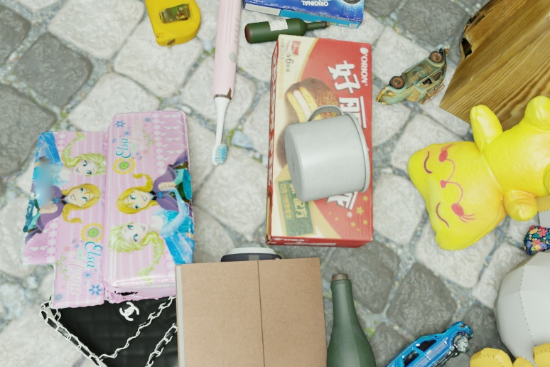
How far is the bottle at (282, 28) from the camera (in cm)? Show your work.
Edge pixels: (244, 34), (330, 23)
Actual span ≈ 10.5 cm
Span in pixels = √((330 − 244)² + (34 − 23)²) = 87 px
Focal length ≈ 650 px
Distance from the camera = focal length × actual span ÷ span in pixels = 650 × 10.5 ÷ 87 = 78.4 cm
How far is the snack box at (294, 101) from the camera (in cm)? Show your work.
Edge pixels: (320, 37), (319, 245)
Actual span ≈ 23.8 cm
Span in pixels = √((320 − 319)² + (245 − 37)²) = 208 px
Distance from the camera = focal length × actual span ÷ span in pixels = 650 × 23.8 ÷ 208 = 74.4 cm
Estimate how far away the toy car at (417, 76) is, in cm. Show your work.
Edge pixels: (376, 100), (447, 55)
Actual span ≈ 10.3 cm
Span in pixels = √((447 − 376)² + (100 − 55)²) = 84 px
Distance from the camera = focal length × actual span ÷ span in pixels = 650 × 10.3 ÷ 84 = 79.7 cm
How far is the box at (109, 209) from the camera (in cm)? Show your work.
Edge pixels: (116, 114), (116, 302)
Actual span ≈ 18.5 cm
Span in pixels = 302 − 114 = 188 px
Distance from the camera = focal length × actual span ÷ span in pixels = 650 × 18.5 ÷ 188 = 64.0 cm
